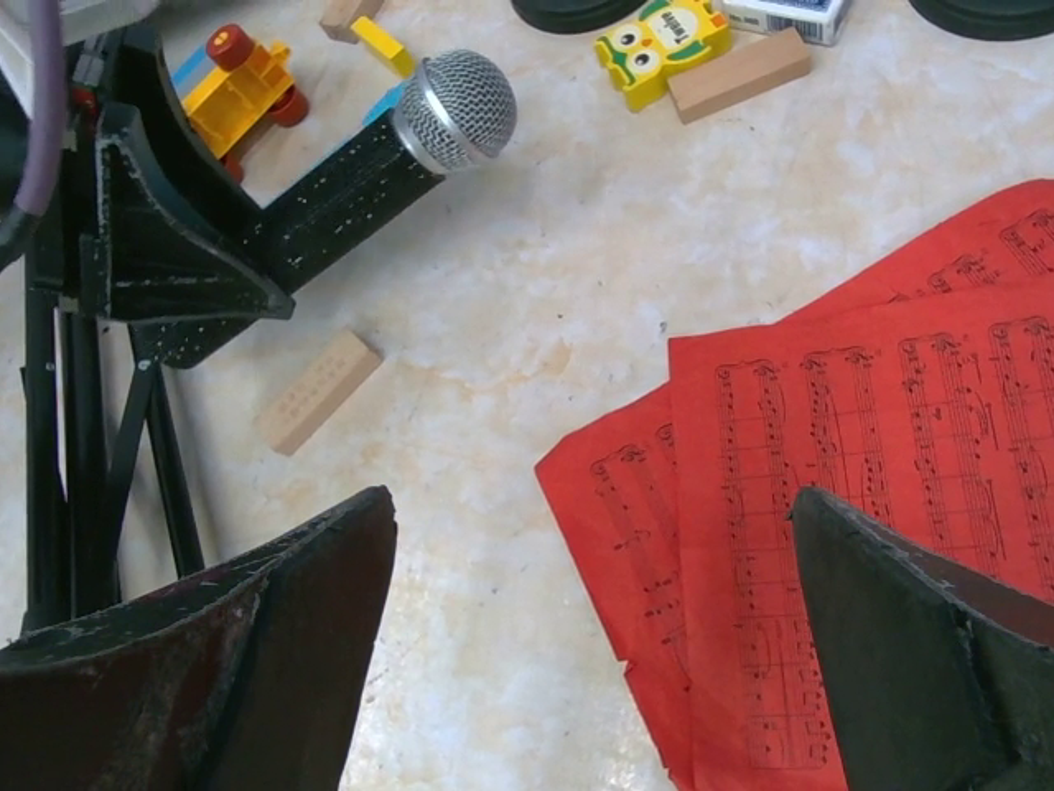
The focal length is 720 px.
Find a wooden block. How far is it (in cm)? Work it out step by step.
Location: (764, 65)
Endpoints: (673, 102), (807, 47)
Span in the image = sqrt((807 - 673)**2 + (102 - 47)**2) = 145 px
Physical span ~ 7.7 cm
Distance from the camera = focal length * physical span / span in the image = 720 * 7.7 / 145 = 38.2 cm
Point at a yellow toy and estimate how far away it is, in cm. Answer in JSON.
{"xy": [677, 33], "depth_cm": 40.1}
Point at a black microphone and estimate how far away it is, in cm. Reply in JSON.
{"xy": [445, 131], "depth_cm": 30.6}
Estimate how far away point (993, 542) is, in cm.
29.1
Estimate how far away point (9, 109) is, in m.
0.265
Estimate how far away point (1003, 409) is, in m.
0.303
